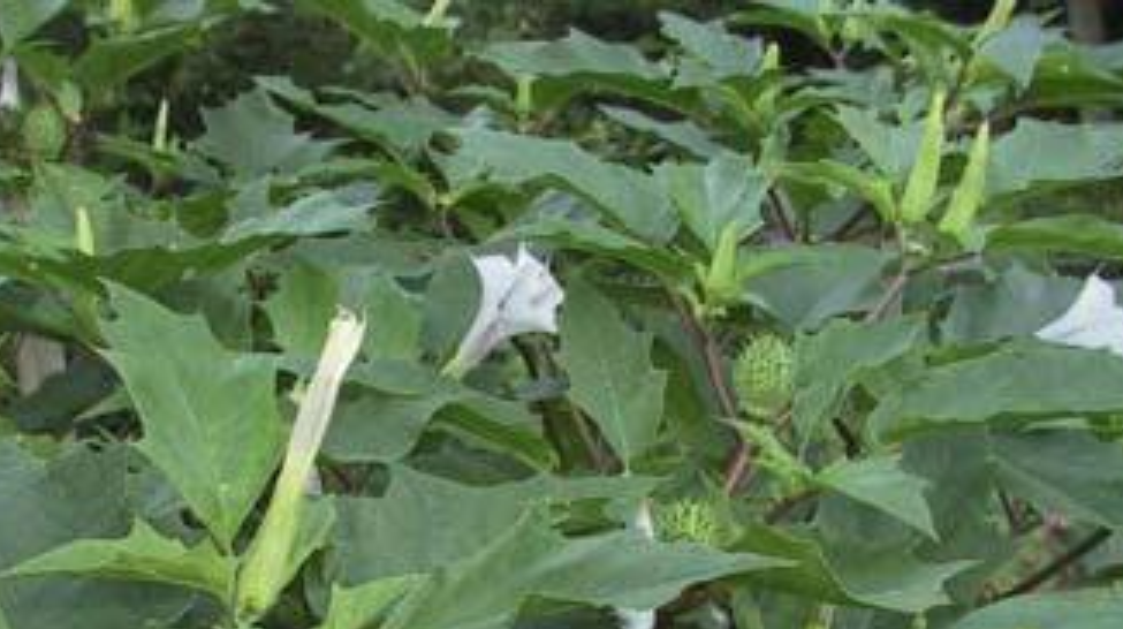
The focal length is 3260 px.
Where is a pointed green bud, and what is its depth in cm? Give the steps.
Pixel: (295, 475)
Opposite edges: (250, 616), (347, 312)
Apparent size = sqrt((347 - 250)^2 + (616 - 312)^2) = 319 px
True size: about 8.0 cm
Depth = focal length * true size / apparent size = 3260 * 8.0 / 319 = 81.8 cm
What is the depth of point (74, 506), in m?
0.872
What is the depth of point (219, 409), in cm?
83.5
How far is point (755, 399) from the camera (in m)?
1.006
